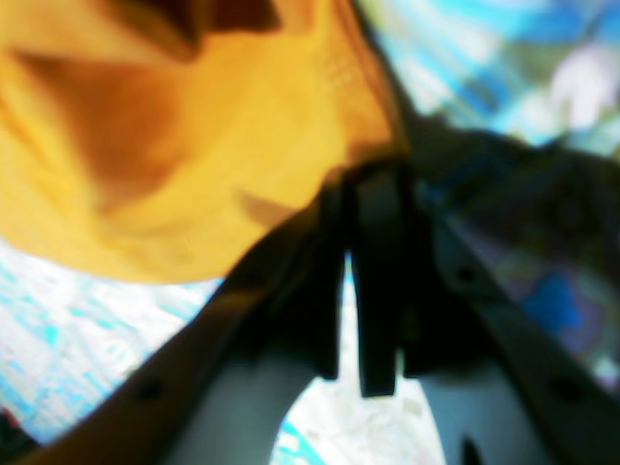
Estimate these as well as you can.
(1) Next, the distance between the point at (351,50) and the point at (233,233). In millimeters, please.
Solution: Straight line: 92 millimeters.
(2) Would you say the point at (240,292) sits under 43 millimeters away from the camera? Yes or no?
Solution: no
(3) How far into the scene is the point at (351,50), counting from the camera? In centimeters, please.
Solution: 10.8 centimeters, roughly.
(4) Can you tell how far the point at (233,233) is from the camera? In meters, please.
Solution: Maybe 0.182 meters.
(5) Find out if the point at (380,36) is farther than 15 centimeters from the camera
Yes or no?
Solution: no
